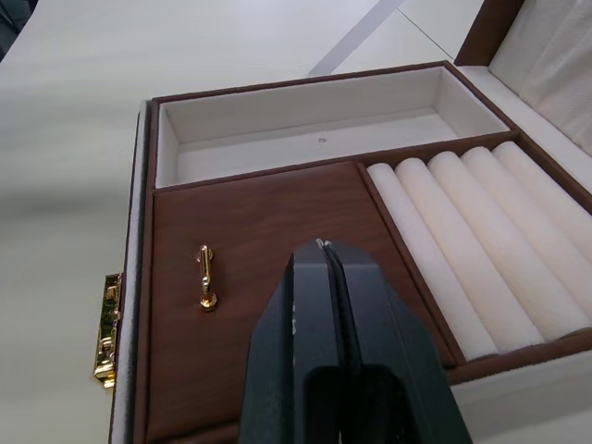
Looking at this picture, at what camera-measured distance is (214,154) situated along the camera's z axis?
0.609 feet

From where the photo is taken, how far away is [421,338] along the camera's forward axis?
6.3cm

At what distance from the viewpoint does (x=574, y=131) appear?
6.12 inches

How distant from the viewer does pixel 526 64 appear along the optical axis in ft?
0.569

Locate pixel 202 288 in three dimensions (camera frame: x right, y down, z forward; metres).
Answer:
(-0.027, 0.019, 0.104)

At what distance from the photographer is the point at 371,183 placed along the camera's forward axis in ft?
0.428

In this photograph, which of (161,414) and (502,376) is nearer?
(161,414)

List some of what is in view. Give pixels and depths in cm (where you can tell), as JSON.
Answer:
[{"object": "gold knob", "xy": [205, 278], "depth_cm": 10.4}, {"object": "ring rolls", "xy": [462, 240]}]

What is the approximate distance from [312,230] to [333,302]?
5.2 centimetres

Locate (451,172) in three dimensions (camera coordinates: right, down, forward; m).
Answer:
(0.061, -0.019, 0.140)

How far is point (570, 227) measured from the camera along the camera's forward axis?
4.80 inches

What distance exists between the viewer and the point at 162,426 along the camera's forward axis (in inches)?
3.23

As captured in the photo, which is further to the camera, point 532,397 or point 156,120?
point 156,120

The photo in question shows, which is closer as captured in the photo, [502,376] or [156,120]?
[502,376]

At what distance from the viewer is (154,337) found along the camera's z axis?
0.097 metres

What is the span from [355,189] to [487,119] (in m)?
0.087

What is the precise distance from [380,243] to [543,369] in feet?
0.215

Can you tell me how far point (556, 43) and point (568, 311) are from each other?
125 millimetres
